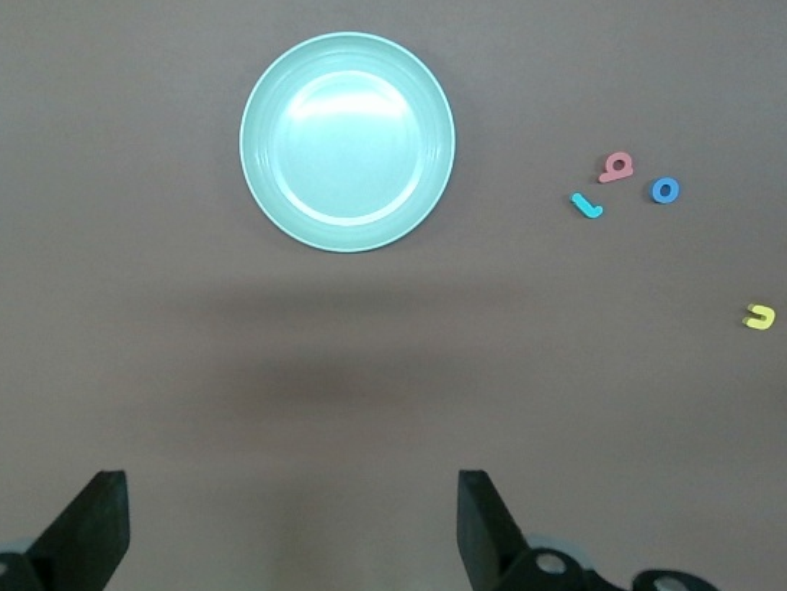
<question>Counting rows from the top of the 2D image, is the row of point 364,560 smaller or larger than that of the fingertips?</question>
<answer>larger</answer>
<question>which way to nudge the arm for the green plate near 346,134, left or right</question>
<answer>right</answer>
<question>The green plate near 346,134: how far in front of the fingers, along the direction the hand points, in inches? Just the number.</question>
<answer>15</answer>
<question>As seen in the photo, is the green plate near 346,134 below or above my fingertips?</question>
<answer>above</answer>
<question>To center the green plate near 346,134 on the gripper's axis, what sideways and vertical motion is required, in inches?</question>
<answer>1 to the right, 6 up</answer>
